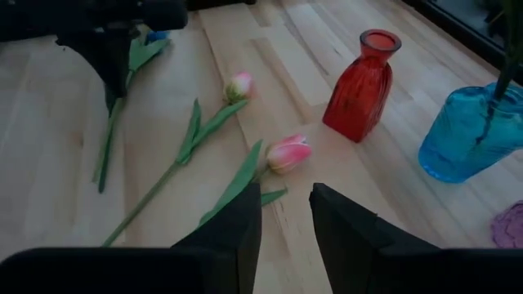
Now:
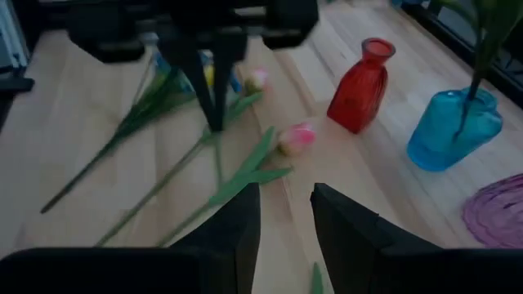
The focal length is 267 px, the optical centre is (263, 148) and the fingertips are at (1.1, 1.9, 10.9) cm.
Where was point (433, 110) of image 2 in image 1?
[450, 111]
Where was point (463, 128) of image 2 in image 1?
[488, 132]
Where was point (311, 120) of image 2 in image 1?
[305, 129]
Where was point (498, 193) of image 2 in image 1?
out of view
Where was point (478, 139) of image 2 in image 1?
[506, 145]
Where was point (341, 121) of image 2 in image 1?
[341, 128]
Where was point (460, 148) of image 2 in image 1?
[484, 156]
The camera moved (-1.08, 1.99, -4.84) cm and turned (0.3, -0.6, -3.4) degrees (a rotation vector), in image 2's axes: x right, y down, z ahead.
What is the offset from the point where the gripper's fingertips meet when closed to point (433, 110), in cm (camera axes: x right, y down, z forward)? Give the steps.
Same point in image 1: (450, 111)
Lens distortion: small
Corrected for the turn = (450, 111) rotated by (-0.3, 0.6, 3.4) degrees = (456, 123)
Parallax in x = 456 - 433 = 23 px
Pixels from centre = 456 - 263 = 193 px
Depth = (focal length * move right - pixels from centre * move ahead) / parallax = (267 * (-1.08) - 193 * (-4.84)) / 23 = (-288.36 - (-934.12)) / 23 = 645.76 / 23 = 28.1 cm
Right of the camera ≈ 18.1 cm
Down from the camera ≈ -4.0 cm
From the fingertips = (right, down, depth) - fingertips = (18.1, -4.0, 28.1) - (1.1, 1.9, 10.9) = (17.0, -5.9, 17.2) cm
Would closing now pinch that exact spot? no
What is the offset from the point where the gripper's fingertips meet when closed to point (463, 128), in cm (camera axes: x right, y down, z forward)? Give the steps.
Same point in image 1: (488, 132)
Lens distortion: small
Corrected for the turn = (488, 132) rotated by (-0.3, 0.6, 3.4) degrees = (493, 147)
Parallax in x = 493 - 463 = 30 px
Pixels from centre = 493 - 263 = 230 px
Depth = (focal length * move right - pixels from centre * move ahead) / parallax = (267 * (-1.08) - 230 * (-4.84)) / 30 = (-288.36 - (-1113.2)) / 30 = 824.84 / 30 = 27.5 cm
Right of the camera ≈ 20.9 cm
Down from the camera ≈ -2.0 cm
From the fingertips = (right, down, depth) - fingertips = (20.9, -2.0, 27.5) - (1.1, 1.9, 10.9) = (19.8, -3.9, 16.6) cm
Would closing now pinch that exact spot? no
